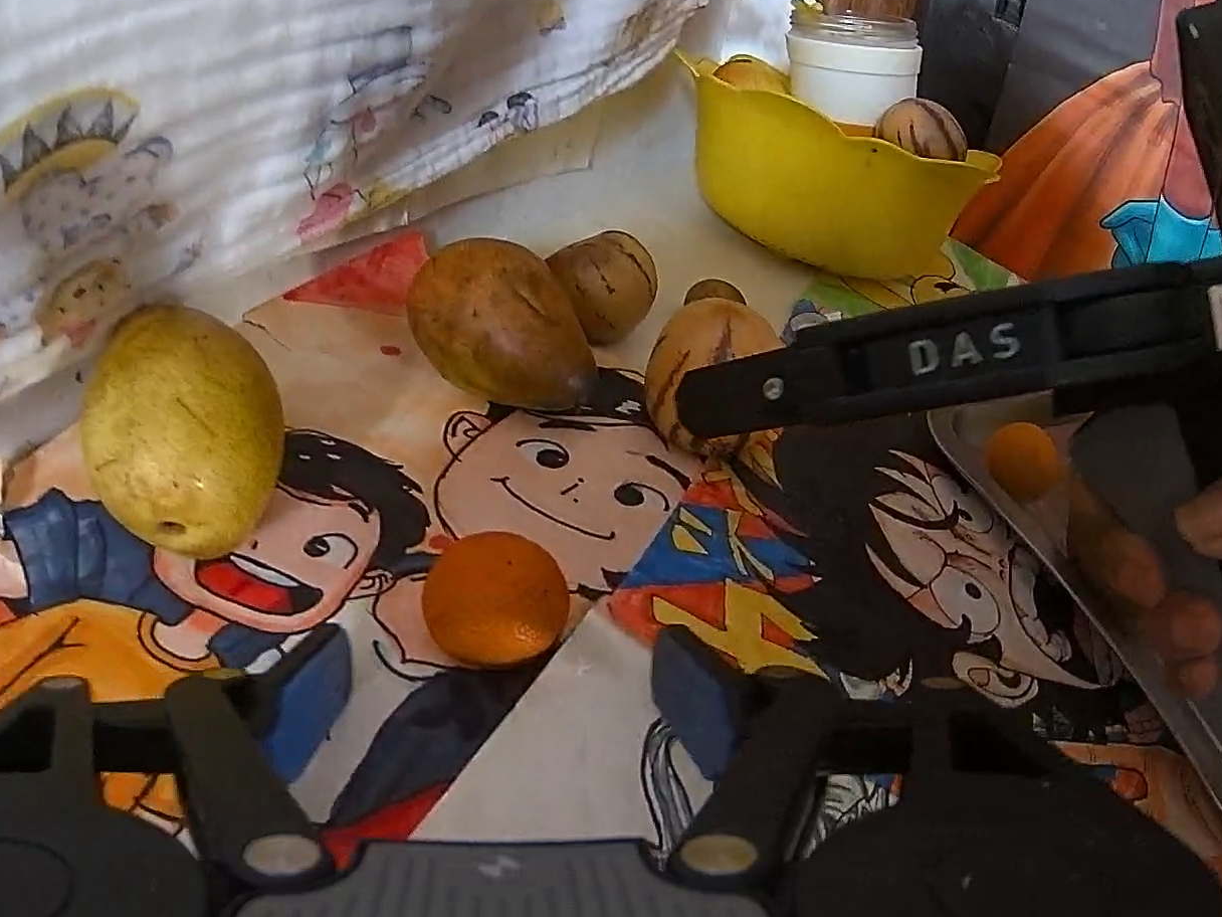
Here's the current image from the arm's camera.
Ranking the brown fruit @ (491, 315) and the cartoon drawing @ (1060, 211) by depth, the farther comes out as the cartoon drawing.
Comparing how far the cartoon-print white cloth and the white jar are from the camera, the nearer is the cartoon-print white cloth.
The real width of the brown fruit @ (491, 315) is roughly 0.049 meters.
